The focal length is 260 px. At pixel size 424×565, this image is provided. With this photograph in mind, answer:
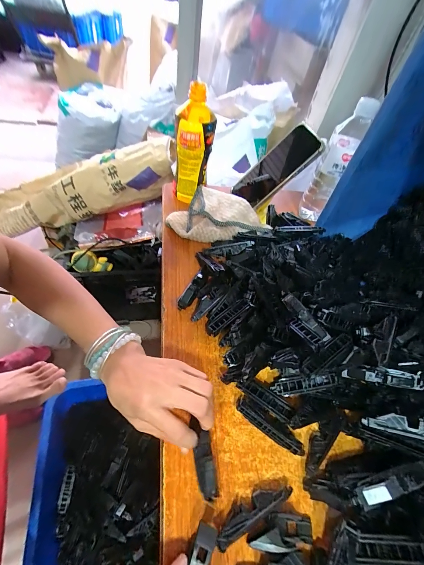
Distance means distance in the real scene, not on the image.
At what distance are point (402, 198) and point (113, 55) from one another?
1.443 m

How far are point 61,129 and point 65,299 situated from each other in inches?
49.26

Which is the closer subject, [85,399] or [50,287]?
[50,287]

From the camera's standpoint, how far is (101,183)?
0.735 meters

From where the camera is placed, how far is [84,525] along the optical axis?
492 millimetres

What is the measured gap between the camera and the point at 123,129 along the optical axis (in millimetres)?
1097

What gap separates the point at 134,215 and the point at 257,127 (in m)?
0.622

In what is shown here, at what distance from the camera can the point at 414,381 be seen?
0.283m

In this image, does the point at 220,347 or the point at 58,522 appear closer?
the point at 220,347

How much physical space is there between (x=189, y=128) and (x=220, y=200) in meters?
0.126

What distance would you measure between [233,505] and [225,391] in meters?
0.103

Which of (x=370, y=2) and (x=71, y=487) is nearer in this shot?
(x=71, y=487)

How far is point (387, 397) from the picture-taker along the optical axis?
29.2 cm

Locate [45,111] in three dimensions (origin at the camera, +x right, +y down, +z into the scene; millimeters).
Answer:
(-1399, -1446, 2152)

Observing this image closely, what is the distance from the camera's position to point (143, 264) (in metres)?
0.780

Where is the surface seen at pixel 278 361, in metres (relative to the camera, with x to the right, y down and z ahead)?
(0.074, 0.088, 0.283)

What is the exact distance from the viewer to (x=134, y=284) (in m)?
0.804

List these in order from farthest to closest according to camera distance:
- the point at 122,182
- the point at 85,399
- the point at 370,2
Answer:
the point at 370,2 → the point at 122,182 → the point at 85,399

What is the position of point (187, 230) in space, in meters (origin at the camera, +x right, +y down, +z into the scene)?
(-0.043, -0.091, 0.444)

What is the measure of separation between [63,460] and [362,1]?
5.663 feet

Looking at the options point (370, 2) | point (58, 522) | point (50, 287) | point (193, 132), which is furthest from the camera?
point (370, 2)

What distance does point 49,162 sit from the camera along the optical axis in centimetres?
167.9

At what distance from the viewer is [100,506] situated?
512mm
